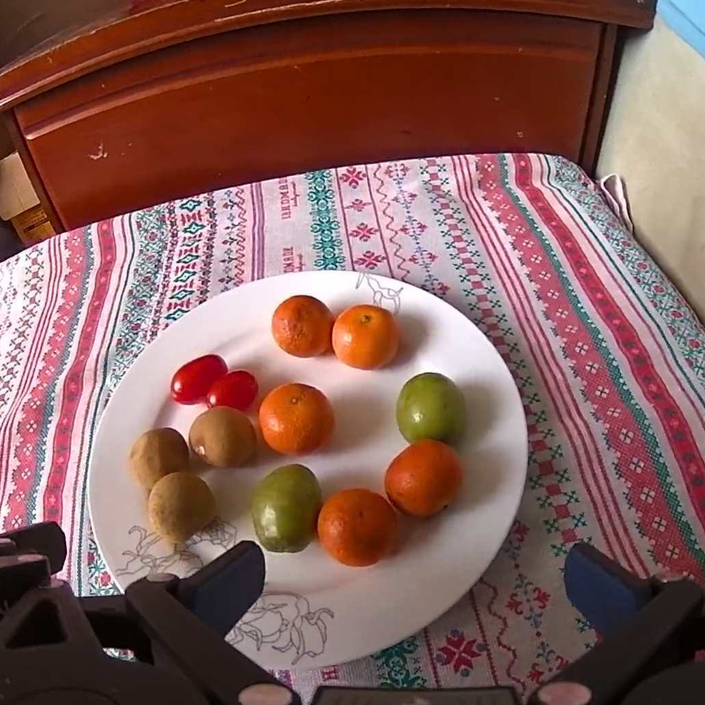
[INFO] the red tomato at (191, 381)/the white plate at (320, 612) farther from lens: red tomato
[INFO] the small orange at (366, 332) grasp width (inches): 1.2
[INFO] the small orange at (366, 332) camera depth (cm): 23.0
